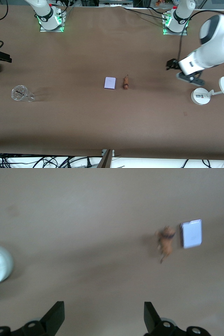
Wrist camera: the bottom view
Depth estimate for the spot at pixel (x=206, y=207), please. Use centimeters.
47 cm
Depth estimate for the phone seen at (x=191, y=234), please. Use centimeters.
46 cm
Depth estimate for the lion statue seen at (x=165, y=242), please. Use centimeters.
47 cm
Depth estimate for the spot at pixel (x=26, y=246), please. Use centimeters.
39 cm
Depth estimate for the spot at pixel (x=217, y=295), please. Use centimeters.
56 cm
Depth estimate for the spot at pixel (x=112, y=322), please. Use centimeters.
49 cm
